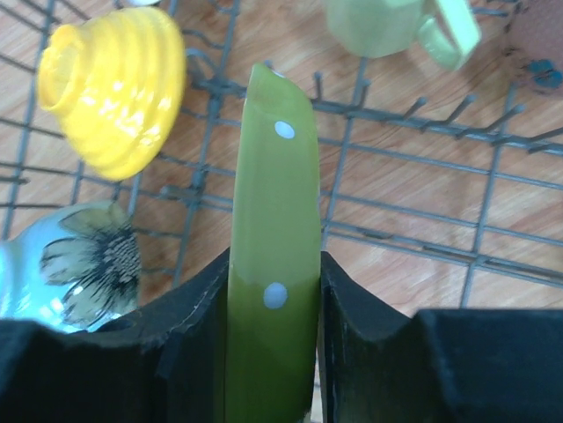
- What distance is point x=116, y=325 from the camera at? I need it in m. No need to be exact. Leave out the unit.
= 0.07
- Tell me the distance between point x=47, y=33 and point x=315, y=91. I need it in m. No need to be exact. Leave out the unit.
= 0.21
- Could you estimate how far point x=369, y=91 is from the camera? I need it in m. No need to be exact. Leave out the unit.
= 0.32
